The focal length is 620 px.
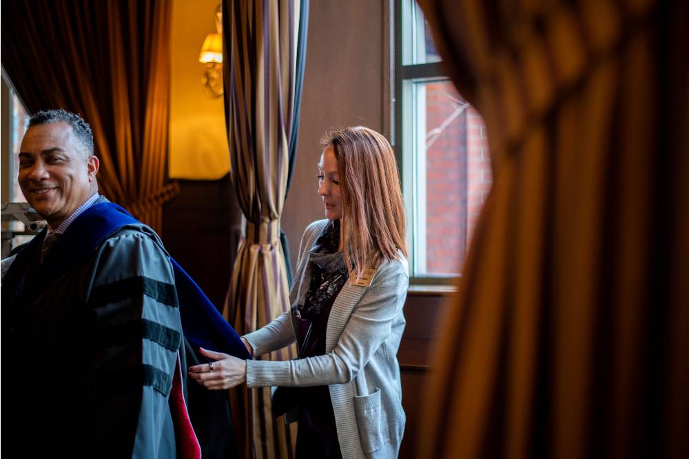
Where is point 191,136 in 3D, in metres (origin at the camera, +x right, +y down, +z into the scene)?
(-1.01, -0.61, 4.05)

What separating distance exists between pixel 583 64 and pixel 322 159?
133cm

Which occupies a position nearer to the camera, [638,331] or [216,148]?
[638,331]

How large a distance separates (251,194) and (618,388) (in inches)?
94.9

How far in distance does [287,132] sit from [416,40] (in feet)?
3.50

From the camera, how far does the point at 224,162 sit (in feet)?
13.1

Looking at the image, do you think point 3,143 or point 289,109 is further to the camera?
point 3,143

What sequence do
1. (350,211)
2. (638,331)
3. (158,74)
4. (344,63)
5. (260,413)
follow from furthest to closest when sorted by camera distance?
(158,74)
(344,63)
(260,413)
(350,211)
(638,331)

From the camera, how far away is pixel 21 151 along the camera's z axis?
171 centimetres

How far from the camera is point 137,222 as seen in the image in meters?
1.69

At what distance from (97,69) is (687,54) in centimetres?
414

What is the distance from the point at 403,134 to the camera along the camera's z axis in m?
3.44

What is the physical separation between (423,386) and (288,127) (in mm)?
1396

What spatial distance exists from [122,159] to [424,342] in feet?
7.69

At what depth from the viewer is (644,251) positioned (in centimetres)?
66

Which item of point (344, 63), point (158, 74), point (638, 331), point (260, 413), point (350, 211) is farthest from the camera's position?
point (158, 74)

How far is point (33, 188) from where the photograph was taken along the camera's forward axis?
169 centimetres

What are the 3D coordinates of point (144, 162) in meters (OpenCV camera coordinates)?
(-1.32, -0.44, 4.05)

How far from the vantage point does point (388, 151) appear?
6.26ft

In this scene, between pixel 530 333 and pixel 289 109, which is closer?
pixel 530 333

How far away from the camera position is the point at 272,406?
6.56 feet

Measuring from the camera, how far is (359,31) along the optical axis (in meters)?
3.37

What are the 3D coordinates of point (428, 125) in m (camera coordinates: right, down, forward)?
(0.48, -0.60, 3.54)
